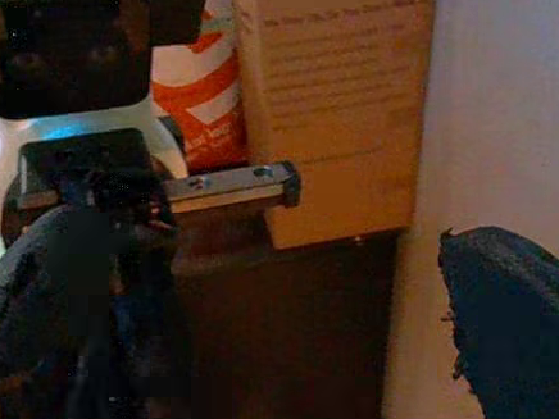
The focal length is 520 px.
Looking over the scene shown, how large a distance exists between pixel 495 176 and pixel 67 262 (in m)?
0.437

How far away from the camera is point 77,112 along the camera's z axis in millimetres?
146

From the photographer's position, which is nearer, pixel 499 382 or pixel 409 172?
pixel 499 382

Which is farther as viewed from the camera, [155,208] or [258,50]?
[258,50]

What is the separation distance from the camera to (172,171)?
17.3 centimetres

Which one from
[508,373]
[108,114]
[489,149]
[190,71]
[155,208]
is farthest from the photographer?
[190,71]

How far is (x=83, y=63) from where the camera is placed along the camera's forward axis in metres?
0.132

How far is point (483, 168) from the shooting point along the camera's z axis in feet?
1.542

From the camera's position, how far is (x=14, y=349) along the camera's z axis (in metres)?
0.063

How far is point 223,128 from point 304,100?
0.235 meters

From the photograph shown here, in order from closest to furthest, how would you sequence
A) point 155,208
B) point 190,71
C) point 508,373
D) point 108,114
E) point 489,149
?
point 508,373 < point 155,208 < point 108,114 < point 489,149 < point 190,71

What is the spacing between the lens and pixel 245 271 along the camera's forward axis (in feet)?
1.966

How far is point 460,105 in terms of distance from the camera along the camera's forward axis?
1.582 feet

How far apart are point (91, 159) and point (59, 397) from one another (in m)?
0.083

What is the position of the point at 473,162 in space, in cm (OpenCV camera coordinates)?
(17.3, -4.3, 48.2)

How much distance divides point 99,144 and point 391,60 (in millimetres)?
407

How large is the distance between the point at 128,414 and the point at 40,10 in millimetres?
91

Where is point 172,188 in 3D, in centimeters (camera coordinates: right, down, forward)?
(-3.2, -0.6, 15.0)

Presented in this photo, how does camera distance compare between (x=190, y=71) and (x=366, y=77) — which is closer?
(x=366, y=77)

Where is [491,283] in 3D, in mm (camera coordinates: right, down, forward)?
(34, 12, 89)

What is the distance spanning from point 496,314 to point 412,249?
0.553 metres

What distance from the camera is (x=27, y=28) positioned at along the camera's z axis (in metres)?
0.116

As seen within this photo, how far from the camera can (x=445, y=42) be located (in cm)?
48.3
